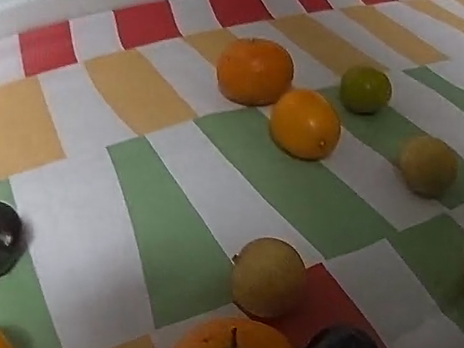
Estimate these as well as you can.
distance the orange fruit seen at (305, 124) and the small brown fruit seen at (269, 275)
9.1 cm.
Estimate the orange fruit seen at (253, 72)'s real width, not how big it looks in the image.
4.2 cm.
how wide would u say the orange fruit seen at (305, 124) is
3.4 cm.
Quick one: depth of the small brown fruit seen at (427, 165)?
21.1 cm.
